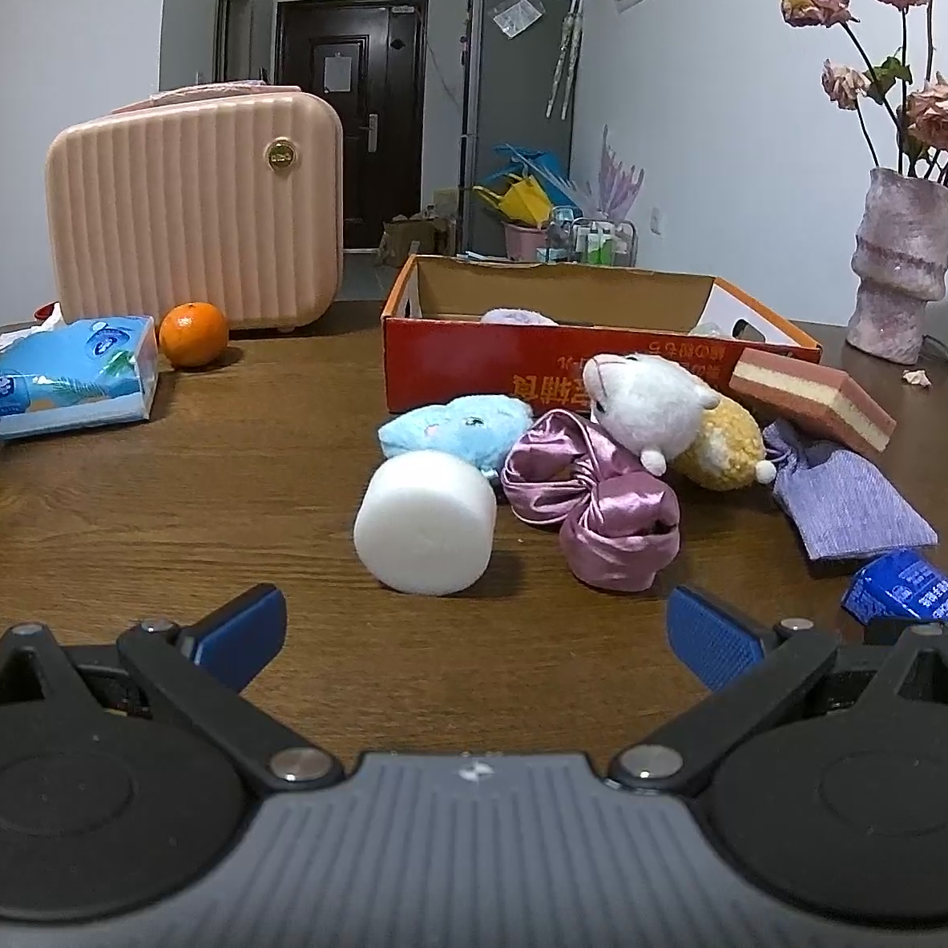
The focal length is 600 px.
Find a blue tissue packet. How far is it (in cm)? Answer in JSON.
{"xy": [70, 380], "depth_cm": 35.4}
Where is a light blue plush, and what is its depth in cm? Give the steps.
Position in the image: (458, 424)
Edge pixels: (397, 415), (515, 442)
Size in pixels = sqrt((515 - 397)^2 + (442 - 415)^2) = 121 px
Physical size ≈ 7.1 cm
Depth = focal length * physical size / size in pixels = 600 * 7.1 / 121 = 35.2 cm
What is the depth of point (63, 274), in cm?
48.2
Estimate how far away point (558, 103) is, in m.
2.738
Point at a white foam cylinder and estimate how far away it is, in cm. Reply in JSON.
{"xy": [426, 524], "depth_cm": 24.5}
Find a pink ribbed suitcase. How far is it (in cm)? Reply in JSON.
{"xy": [194, 203], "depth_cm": 47.9}
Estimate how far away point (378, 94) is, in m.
4.094
